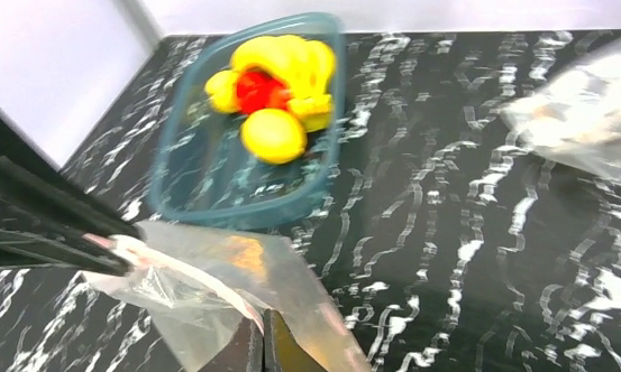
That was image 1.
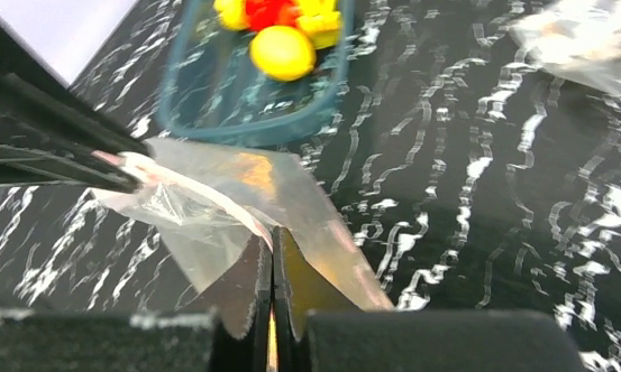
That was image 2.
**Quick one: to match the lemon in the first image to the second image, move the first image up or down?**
up

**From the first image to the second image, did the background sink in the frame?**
no

